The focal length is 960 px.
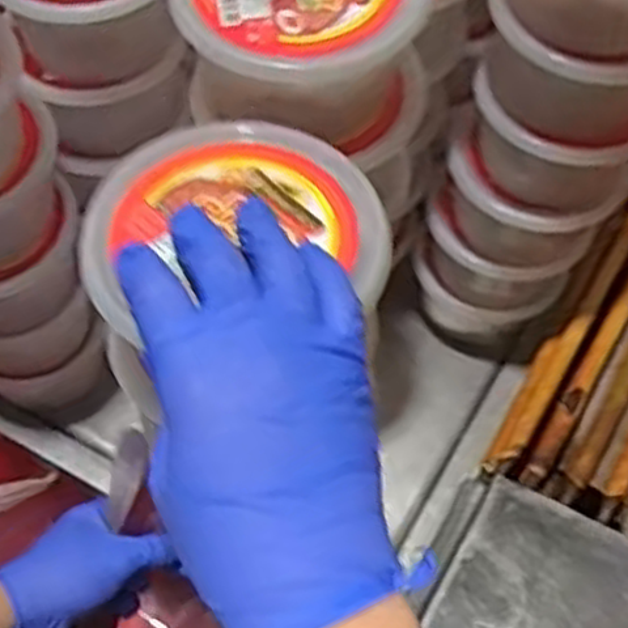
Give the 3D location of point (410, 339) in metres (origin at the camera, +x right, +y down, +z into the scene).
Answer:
(0.078, 0.022, 0.795)

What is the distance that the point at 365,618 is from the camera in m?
0.296

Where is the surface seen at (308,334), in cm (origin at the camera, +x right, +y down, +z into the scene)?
(-0.2, 0.7, 32.6)

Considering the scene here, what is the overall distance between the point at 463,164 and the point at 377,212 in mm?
286

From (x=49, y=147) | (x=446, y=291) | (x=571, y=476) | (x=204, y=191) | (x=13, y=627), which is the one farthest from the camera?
(x=446, y=291)

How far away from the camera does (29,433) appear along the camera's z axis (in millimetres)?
732

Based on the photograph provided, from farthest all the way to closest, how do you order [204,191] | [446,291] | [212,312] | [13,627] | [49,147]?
1. [446,291]
2. [49,147]
3. [13,627]
4. [204,191]
5. [212,312]

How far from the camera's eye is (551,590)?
593mm

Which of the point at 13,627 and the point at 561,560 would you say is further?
the point at 561,560

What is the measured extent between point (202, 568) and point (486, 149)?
409 mm

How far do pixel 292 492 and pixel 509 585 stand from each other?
342mm

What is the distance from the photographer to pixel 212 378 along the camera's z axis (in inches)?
12.17

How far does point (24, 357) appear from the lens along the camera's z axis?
670mm

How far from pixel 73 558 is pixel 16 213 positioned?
212mm

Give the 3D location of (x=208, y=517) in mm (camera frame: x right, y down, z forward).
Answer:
(-33, 64, 297)

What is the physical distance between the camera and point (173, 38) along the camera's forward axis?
590 mm

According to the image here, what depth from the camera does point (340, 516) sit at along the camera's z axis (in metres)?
0.304

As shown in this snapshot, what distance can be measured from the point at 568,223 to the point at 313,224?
29.7 cm

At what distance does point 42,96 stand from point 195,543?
1.211 ft

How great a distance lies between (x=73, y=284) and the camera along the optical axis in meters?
0.617

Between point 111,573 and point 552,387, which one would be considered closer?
point 111,573

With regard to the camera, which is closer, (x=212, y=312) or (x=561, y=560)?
(x=212, y=312)

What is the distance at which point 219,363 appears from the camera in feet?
1.016
